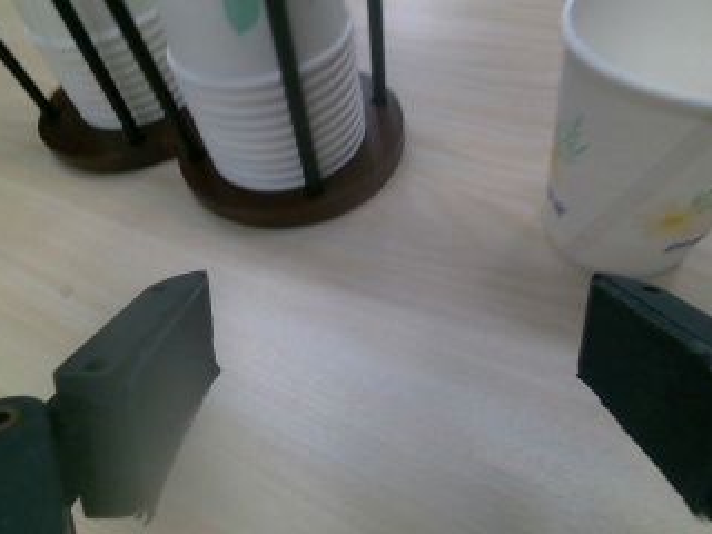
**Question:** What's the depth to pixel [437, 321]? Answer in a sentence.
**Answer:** I'd say 17.4 centimetres.

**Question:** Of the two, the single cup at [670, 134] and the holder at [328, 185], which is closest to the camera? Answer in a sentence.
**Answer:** The single cup is in front.

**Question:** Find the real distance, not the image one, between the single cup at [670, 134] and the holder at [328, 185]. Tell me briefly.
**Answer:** roughly 12.3 centimetres

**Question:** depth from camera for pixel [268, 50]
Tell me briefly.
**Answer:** 15.8 centimetres from the camera.

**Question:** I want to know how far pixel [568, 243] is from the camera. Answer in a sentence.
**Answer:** It's roughly 17.7 centimetres from the lens.

